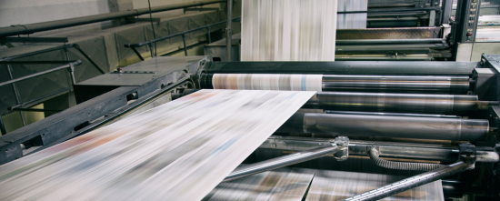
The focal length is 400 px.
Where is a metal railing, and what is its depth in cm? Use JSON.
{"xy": [171, 36], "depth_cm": 394.9}
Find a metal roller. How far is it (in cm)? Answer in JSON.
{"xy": [347, 69], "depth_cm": 261.8}
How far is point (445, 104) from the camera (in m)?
2.06
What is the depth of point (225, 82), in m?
2.64
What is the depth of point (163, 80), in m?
2.54
